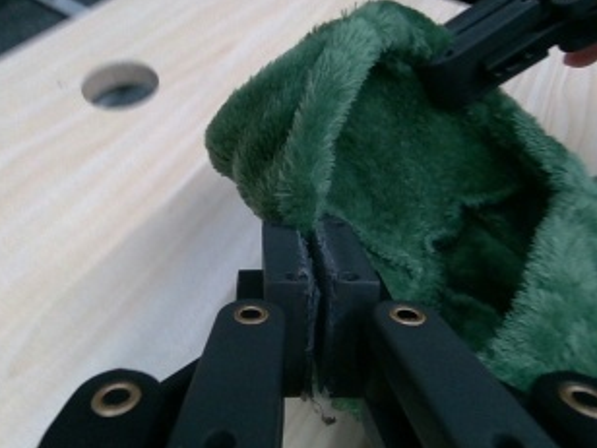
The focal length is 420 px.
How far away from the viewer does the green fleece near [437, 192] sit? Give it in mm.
159 millimetres
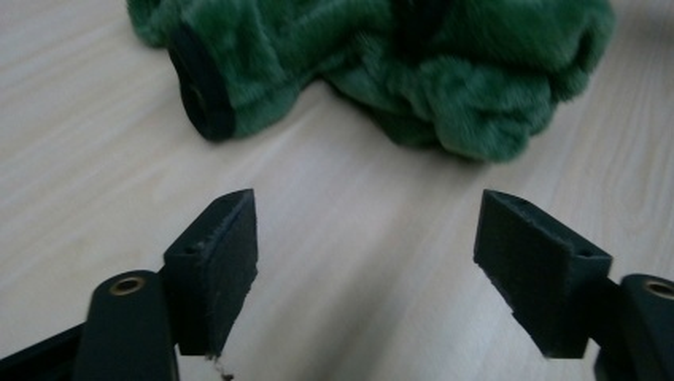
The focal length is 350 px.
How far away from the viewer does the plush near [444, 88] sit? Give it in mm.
136 millimetres
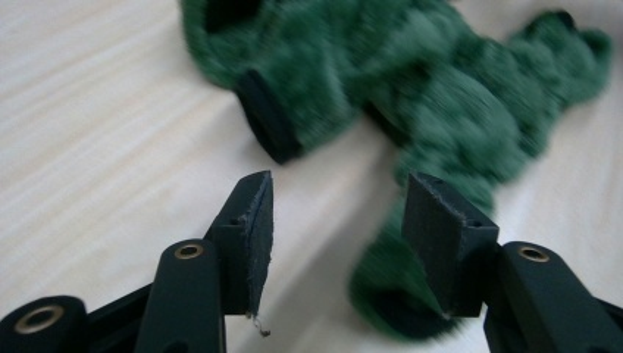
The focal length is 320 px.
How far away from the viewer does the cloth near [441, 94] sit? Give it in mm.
154 millimetres
